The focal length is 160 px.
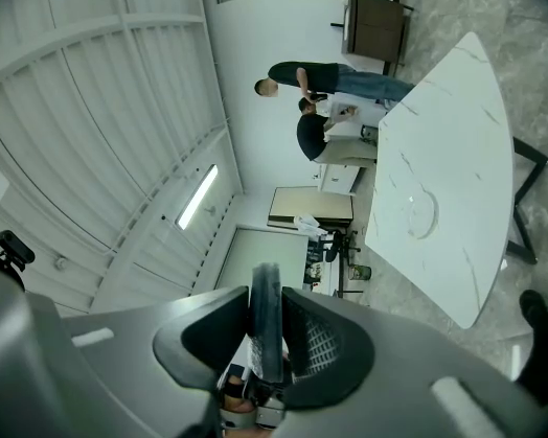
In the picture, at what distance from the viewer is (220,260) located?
3.596m

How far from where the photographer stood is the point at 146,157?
1.593m

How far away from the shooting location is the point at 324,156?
6.881 feet

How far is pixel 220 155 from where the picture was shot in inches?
133.86

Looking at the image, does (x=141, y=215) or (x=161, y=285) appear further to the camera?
(x=161, y=285)

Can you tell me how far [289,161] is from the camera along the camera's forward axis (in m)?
3.586

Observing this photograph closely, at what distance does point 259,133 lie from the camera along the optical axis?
315.1cm

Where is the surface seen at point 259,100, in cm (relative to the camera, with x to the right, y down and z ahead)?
(-26.0, -225.8, 257.0)

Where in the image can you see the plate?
(420,211)

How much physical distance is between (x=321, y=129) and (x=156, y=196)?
97.18 inches

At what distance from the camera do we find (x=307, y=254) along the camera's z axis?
3.882m

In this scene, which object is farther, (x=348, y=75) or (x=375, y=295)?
(x=375, y=295)

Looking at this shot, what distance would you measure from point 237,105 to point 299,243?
11.392 feet

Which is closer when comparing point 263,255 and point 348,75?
point 348,75

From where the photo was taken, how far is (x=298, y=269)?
3676mm

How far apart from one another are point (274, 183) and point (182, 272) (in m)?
3.083

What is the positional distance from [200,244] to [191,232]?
1.490 ft

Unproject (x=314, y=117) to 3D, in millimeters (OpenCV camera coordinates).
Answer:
(562, -1388, 1903)
